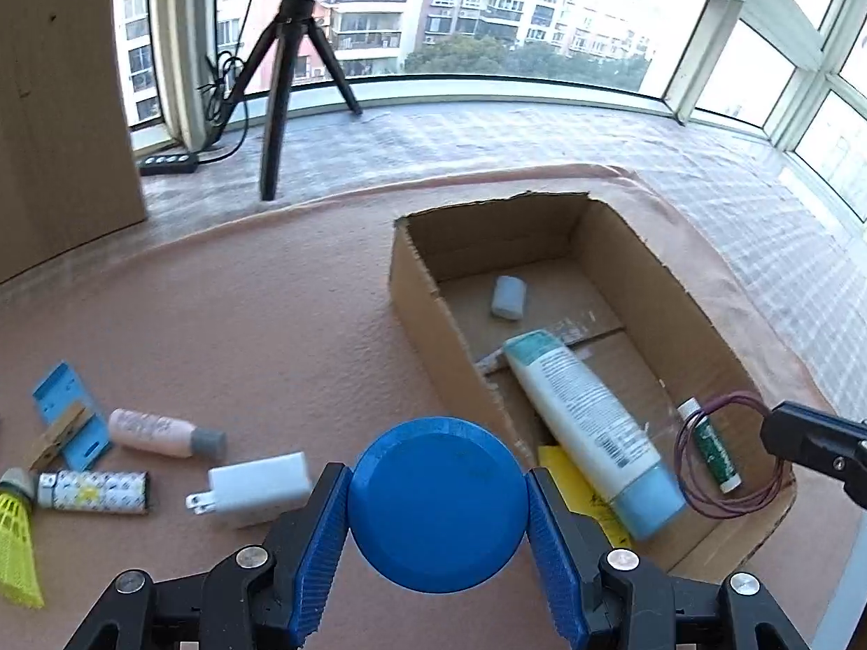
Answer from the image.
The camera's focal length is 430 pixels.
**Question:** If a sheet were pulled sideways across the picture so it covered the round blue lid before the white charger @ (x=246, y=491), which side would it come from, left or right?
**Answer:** Right

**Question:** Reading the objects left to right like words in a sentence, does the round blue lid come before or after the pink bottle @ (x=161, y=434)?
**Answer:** After

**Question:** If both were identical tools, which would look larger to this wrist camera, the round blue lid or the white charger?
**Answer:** The round blue lid

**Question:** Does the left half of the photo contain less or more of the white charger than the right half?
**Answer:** More

